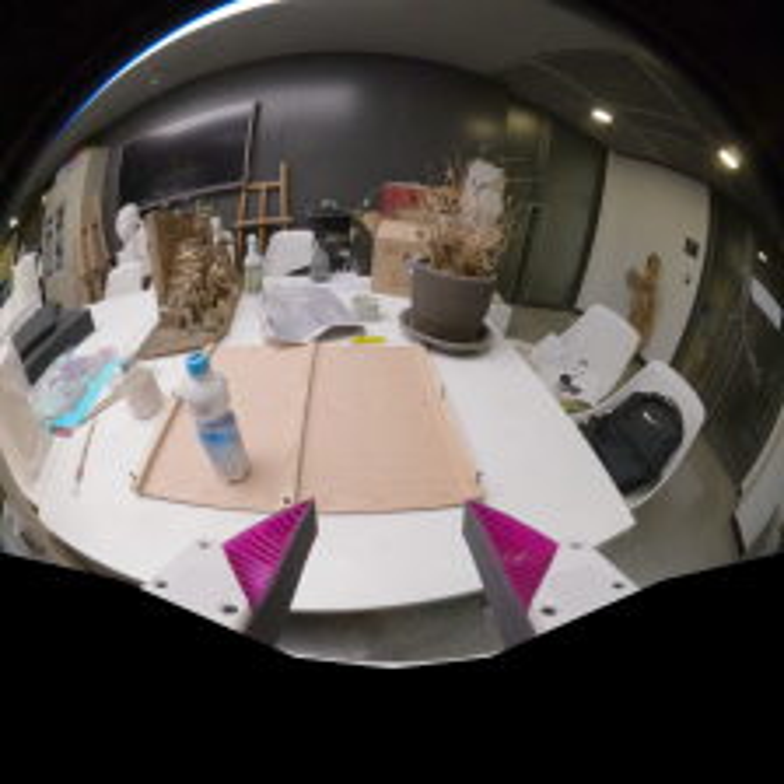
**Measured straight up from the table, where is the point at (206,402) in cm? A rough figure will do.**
16

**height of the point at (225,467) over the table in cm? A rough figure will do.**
5

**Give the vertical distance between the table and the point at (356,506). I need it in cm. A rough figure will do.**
0

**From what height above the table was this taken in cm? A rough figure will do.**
40

